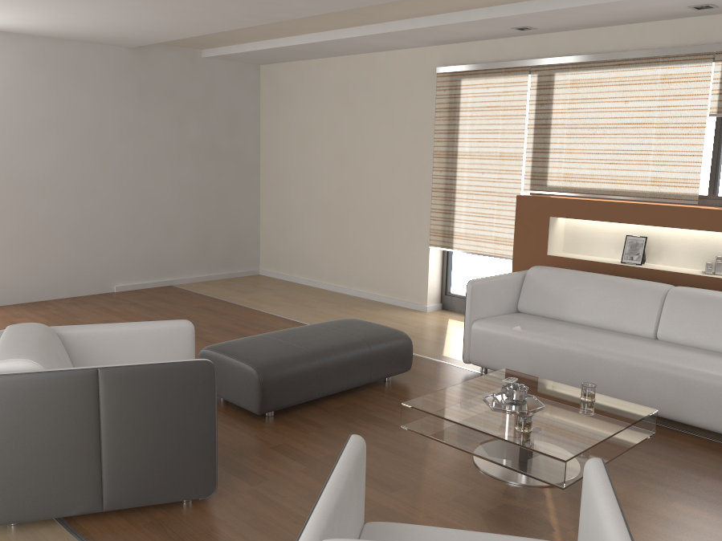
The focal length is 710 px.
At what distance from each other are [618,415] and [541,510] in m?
0.67

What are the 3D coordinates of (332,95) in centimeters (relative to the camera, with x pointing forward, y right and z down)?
(762, -30, -187)

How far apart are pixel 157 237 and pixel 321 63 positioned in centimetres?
261

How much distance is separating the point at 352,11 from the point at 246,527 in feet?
13.3

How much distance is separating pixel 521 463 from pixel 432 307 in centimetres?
396

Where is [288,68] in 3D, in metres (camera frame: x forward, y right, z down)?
(8.09, -0.82, -2.29)

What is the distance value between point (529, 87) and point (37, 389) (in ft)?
16.0

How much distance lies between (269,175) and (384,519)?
6.08 metres

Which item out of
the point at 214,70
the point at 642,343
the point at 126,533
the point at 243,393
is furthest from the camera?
the point at 214,70

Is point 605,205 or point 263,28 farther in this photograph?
point 263,28

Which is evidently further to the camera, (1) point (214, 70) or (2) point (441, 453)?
(1) point (214, 70)

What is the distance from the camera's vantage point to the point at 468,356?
5.04 meters

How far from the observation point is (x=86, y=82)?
703cm

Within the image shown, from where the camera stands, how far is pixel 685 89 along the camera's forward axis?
504 centimetres

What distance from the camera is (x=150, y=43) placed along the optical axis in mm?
6938

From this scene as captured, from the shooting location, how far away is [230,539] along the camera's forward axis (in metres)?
2.80

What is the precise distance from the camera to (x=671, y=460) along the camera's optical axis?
366 centimetres

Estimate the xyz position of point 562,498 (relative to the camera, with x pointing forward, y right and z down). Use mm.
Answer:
(3218, 912, 1031)

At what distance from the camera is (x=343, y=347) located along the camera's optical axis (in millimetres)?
4391

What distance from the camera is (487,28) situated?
18.5 ft

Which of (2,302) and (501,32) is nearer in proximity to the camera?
(501,32)

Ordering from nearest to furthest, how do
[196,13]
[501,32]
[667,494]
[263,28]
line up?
[667,494], [196,13], [501,32], [263,28]

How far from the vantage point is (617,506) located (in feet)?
5.84
